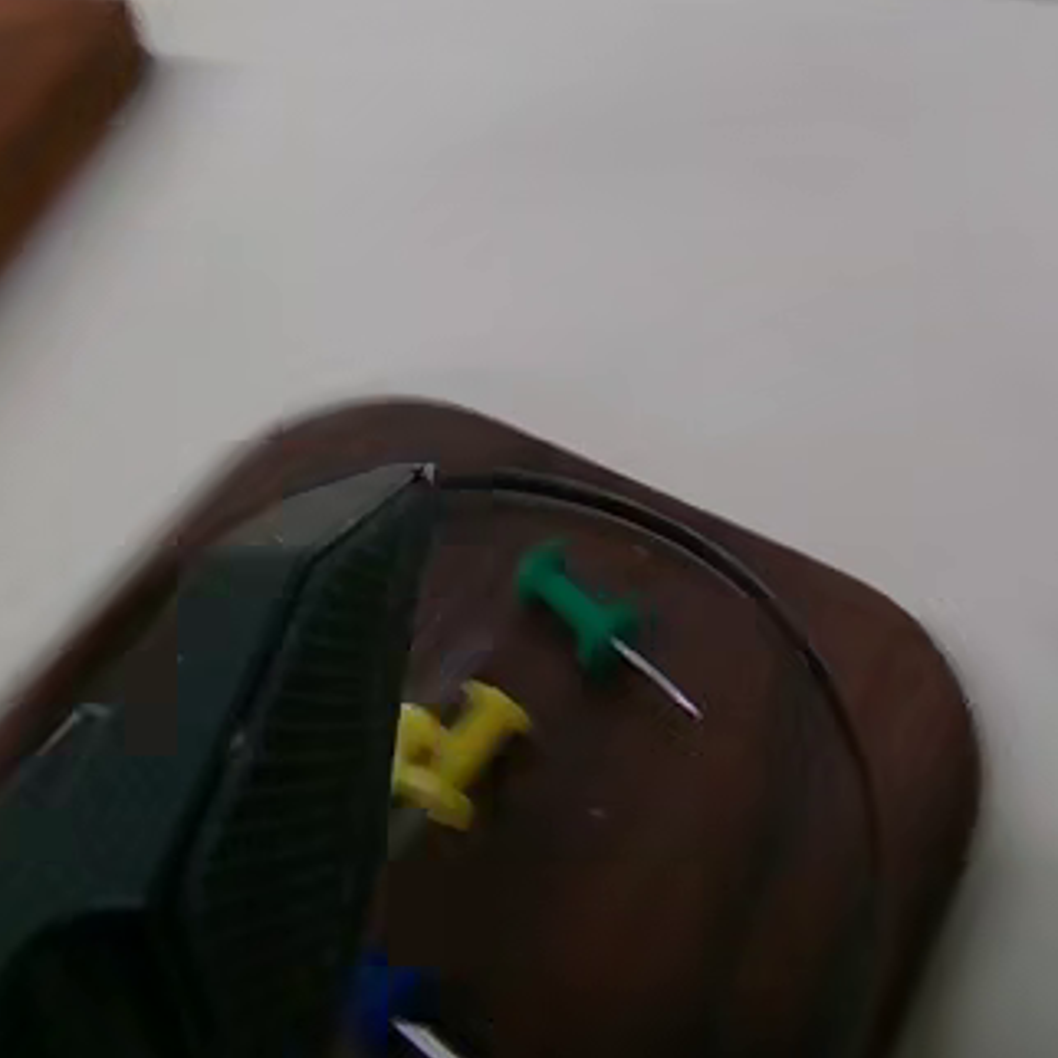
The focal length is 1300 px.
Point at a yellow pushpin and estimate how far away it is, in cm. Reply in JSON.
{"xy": [445, 757], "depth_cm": 12.2}
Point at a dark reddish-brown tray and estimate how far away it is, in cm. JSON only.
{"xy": [671, 944], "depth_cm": 11.3}
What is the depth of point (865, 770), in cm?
12.3
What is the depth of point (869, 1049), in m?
0.11
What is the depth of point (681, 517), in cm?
14.3
